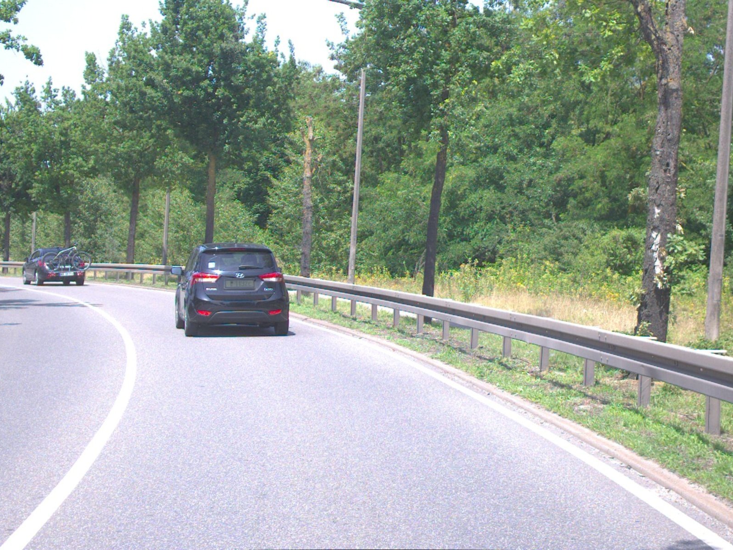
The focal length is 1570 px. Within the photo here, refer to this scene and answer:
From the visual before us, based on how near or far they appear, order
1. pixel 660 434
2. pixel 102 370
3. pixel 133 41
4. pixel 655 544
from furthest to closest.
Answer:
pixel 133 41 > pixel 102 370 > pixel 660 434 > pixel 655 544

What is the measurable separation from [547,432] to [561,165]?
143 feet

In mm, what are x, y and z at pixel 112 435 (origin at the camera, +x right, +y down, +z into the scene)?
(-2124, 1338, 13161)

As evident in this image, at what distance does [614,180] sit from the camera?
5120cm

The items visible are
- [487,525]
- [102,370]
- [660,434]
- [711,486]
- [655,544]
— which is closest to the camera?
[655,544]

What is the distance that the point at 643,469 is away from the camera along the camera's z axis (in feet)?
35.6

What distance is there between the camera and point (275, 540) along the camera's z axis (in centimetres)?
843

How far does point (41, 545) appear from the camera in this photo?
8.34m

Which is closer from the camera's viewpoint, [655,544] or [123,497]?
[655,544]

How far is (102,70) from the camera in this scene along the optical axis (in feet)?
203

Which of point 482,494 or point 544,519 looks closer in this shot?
point 544,519

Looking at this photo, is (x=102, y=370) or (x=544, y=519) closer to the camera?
(x=544, y=519)

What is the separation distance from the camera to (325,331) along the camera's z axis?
28.3 metres

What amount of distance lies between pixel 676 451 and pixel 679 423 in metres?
2.02

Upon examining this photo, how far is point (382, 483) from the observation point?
10.4 metres

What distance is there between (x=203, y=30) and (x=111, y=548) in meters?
43.2

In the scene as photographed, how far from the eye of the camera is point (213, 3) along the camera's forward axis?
52.0 meters

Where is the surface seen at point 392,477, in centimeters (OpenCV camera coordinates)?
(18, 137, 1071)

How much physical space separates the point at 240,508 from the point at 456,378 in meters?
9.48

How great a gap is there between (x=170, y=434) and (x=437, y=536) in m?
5.06

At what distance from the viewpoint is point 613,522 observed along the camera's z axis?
8.91 m

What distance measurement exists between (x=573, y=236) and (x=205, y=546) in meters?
44.9

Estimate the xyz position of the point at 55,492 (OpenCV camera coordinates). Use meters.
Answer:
(-1.99, 1.38, 10.03)
